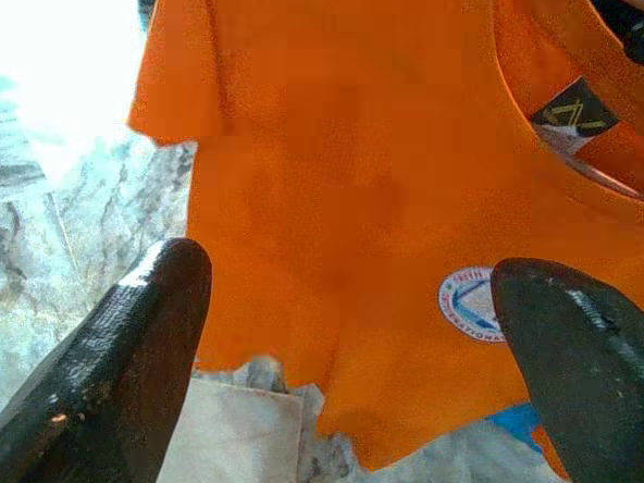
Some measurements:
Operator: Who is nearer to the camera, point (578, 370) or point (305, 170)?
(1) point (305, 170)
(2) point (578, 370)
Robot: 2
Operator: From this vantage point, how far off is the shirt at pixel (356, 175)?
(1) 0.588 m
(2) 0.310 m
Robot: 2
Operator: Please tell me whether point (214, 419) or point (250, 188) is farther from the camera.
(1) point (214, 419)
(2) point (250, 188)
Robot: 1
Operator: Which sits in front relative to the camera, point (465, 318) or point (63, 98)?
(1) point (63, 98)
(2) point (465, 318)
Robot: 2
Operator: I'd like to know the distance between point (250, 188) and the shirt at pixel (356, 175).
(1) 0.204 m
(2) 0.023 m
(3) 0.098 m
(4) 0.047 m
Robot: 3
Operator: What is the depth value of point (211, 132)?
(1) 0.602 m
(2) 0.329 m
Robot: 2
